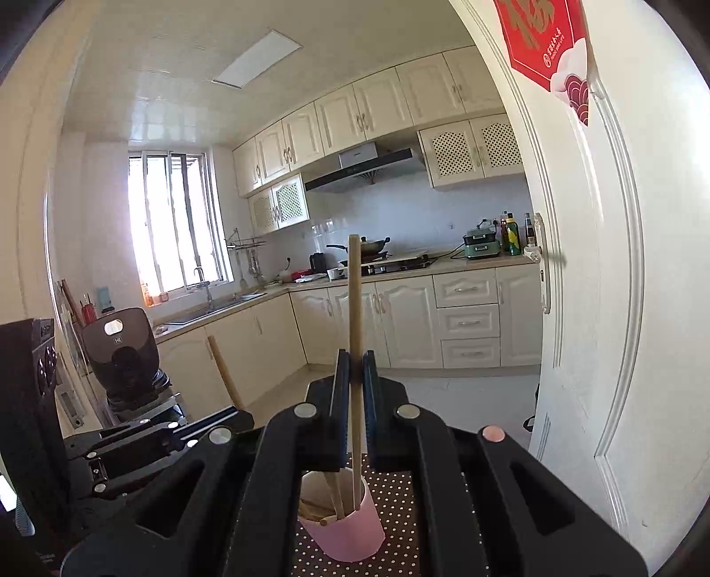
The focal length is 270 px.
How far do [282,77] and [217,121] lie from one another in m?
0.727

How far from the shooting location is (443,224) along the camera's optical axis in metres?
1.973

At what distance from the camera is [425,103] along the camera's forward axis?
4.819ft

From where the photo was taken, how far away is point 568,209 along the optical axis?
36.0 centimetres

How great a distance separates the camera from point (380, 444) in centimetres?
6.7

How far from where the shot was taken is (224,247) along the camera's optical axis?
2304 millimetres

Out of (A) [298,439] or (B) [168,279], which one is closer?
(A) [298,439]

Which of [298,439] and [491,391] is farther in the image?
[491,391]

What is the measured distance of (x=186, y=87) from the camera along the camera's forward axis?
1.155m

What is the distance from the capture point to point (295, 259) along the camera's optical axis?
2754 millimetres

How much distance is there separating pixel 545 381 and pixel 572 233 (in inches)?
17.00

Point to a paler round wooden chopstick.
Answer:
(353, 302)

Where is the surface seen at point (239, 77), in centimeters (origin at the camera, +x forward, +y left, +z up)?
(128.4, 74.5, 140.2)

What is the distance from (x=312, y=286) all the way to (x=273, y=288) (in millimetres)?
454

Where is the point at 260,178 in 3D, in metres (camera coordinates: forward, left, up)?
(2.287, 0.853, 1.035)

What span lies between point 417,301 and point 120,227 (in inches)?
86.69

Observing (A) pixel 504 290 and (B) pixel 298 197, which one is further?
(B) pixel 298 197

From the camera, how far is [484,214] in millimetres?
1795
